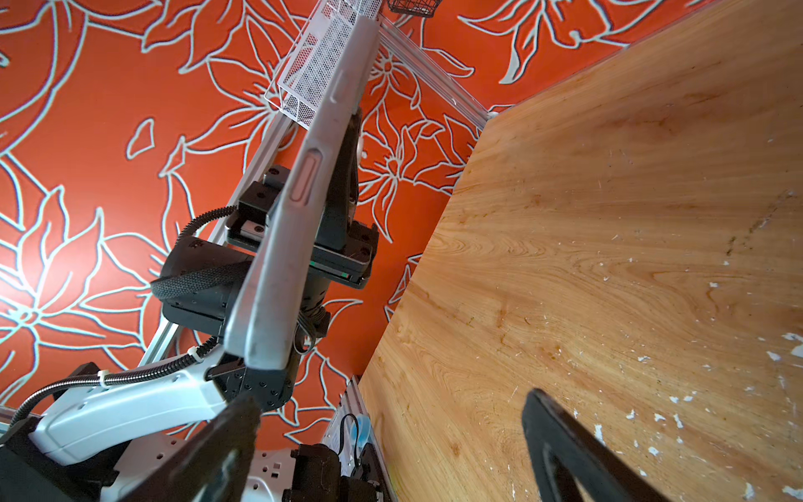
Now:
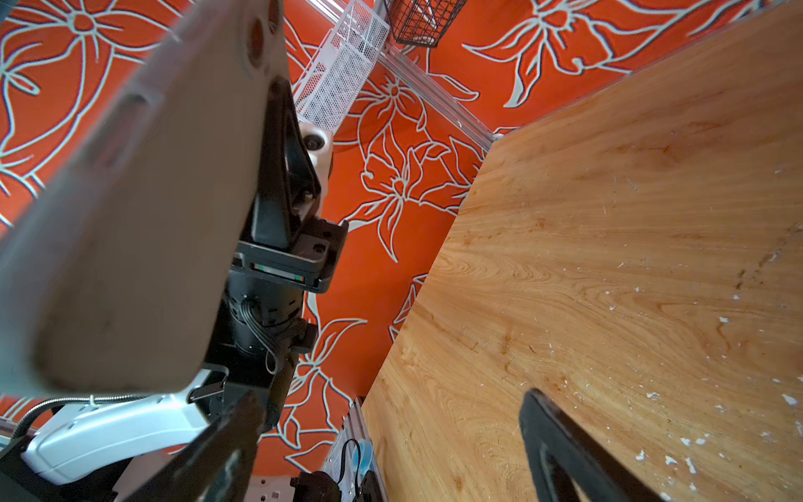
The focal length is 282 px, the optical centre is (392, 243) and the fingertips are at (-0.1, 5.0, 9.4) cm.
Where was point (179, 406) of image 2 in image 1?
[196, 384]
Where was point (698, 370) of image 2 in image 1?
[688, 333]
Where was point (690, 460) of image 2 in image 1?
[677, 416]
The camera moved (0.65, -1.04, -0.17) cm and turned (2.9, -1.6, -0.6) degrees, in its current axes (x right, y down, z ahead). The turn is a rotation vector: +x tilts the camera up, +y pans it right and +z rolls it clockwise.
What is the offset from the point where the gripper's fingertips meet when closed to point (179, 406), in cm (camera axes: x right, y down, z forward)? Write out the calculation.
Match in image 1: (196, 384)
Lens distortion: small, but non-square pixels can throw off triangulation
Estimated depth ≈ 22.9 cm
Right of the camera ≈ -17.3 cm
Down from the camera ≈ 12.5 cm
Offset = (right, down, depth) − fingertips = (-17.3, 12.5, 22.9) − (-0.1, 5.0, 9.4) = (-17.2, 7.5, 13.5) cm
Would the fingertips close on that exact spot? no
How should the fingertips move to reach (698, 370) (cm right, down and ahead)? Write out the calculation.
Match in image 1: (688, 333)
Lens distortion: small, but non-square pixels can throw off triangulation
Estimated depth ≈ 21.2 cm
Right of the camera ≈ 23.1 cm
Down from the camera ≈ 9.0 cm
Offset = (right, down, depth) − fingertips = (23.1, 9.0, 21.2) − (-0.1, 5.0, 9.4) = (23.2, 4.0, 11.8) cm
Would the fingertips close on that exact spot? no
